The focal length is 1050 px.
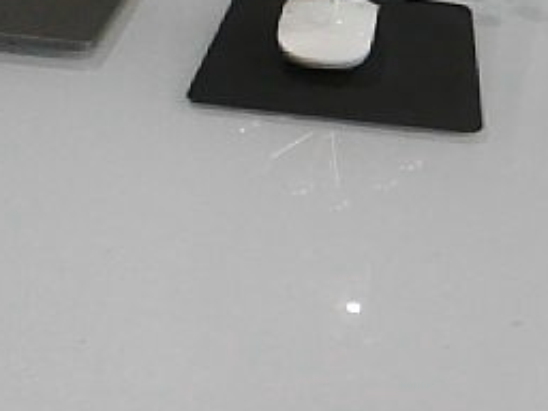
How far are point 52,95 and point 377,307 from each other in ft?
0.80

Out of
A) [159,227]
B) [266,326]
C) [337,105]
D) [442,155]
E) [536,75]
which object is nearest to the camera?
[266,326]

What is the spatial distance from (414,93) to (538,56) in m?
0.12

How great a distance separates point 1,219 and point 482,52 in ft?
1.13

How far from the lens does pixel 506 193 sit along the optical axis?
0.52 metres

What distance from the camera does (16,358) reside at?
384mm

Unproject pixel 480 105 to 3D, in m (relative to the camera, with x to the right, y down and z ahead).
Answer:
(0.117, -0.056, 0.597)

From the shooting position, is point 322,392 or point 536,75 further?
point 536,75

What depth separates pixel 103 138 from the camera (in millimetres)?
538

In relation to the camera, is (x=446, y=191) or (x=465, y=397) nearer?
(x=465, y=397)

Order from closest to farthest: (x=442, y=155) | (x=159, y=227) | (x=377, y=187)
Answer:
(x=159, y=227) → (x=377, y=187) → (x=442, y=155)

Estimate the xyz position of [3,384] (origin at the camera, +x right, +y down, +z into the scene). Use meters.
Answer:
(-0.095, 0.063, 0.371)

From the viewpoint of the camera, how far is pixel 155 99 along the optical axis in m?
0.58

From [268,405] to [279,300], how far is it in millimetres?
64

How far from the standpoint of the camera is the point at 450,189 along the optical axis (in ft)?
1.69

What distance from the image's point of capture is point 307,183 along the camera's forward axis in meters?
0.51

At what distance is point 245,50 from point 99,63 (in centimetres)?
9.0

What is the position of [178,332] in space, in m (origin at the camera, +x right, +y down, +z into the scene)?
(-0.036, 0.049, 0.403)

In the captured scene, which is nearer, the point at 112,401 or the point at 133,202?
the point at 112,401

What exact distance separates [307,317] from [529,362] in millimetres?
87

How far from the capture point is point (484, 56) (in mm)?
668

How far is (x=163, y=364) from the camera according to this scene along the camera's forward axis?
1.266ft

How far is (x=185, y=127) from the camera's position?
55.4 centimetres
